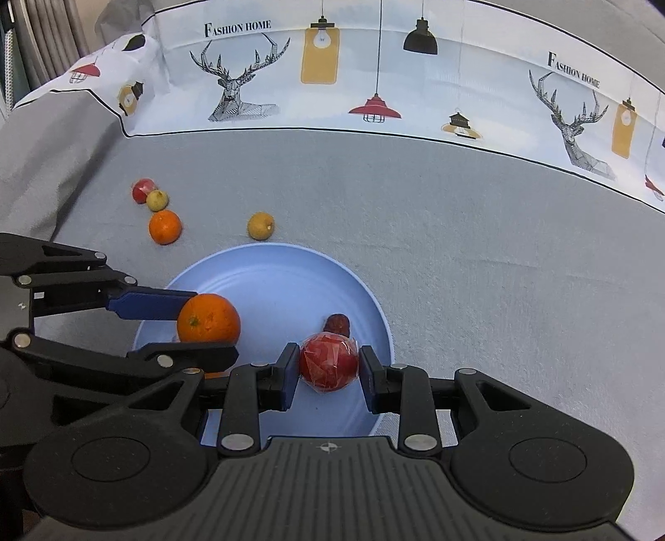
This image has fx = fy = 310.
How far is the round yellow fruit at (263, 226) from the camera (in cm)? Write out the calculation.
True span ≈ 2.7 cm
Opposite edges: (247, 226), (274, 226)
Span in pixels = 274 - 247 = 27 px
Distance from the camera = focal length · true span / span in pixels = 310 · 2.7 / 27 = 31.0 cm
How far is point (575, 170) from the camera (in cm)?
36.7
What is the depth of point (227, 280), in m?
0.262
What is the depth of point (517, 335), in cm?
23.1
